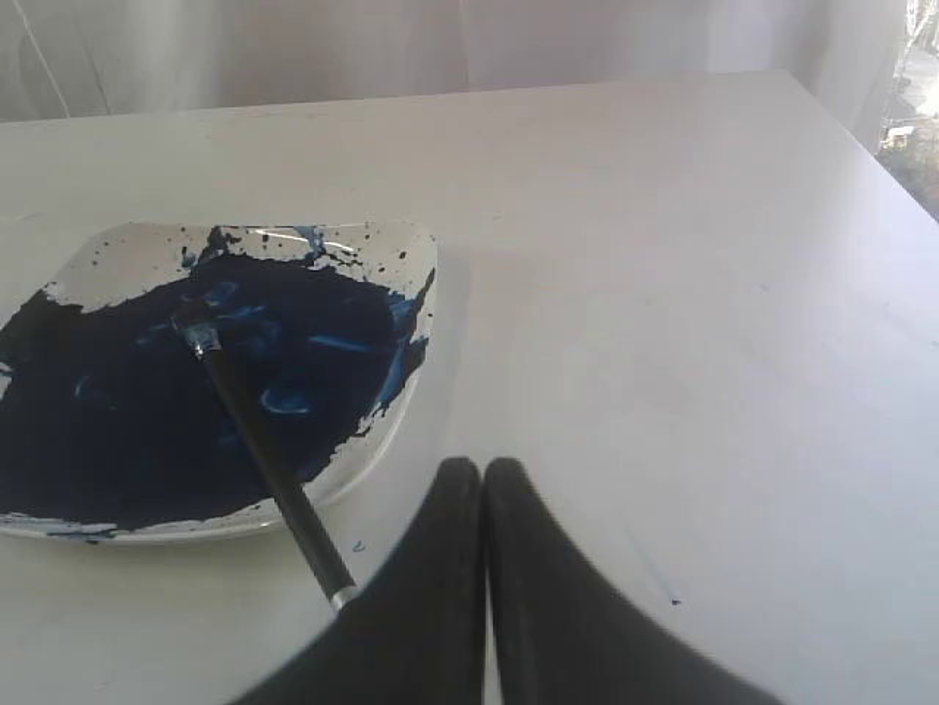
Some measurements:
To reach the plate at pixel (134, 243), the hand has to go left.
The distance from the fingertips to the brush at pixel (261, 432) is 24.6 cm.
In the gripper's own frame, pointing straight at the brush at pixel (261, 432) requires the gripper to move down.
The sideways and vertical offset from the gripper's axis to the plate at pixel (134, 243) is 21.4 cm left and 4.4 cm down.
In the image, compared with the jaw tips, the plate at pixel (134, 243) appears higher.
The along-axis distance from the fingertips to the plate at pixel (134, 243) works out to 36.3 cm.
